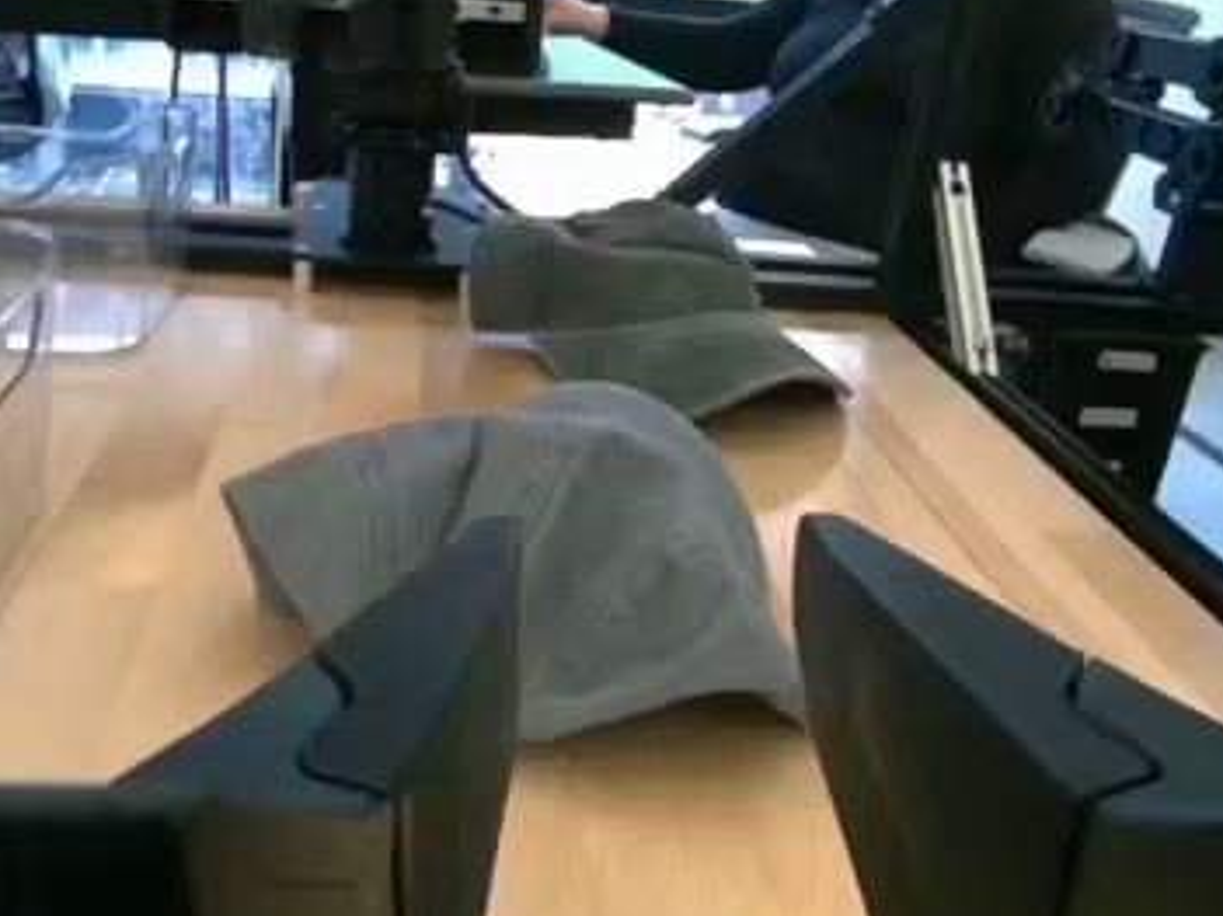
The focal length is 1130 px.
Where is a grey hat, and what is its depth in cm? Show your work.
Pixel: (618, 280)
Endpoints: (474, 245), (803, 349)
Apparent size = √((803 − 474)² + (349 − 245)²) = 345 px
True size ≈ 20.1 cm
Distance from the camera = focal length × true size ÷ apparent size = 1130 × 20.1 ÷ 345 = 65.8 cm
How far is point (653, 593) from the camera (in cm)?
36.4
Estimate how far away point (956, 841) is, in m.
0.073
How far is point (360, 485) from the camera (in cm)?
37.4
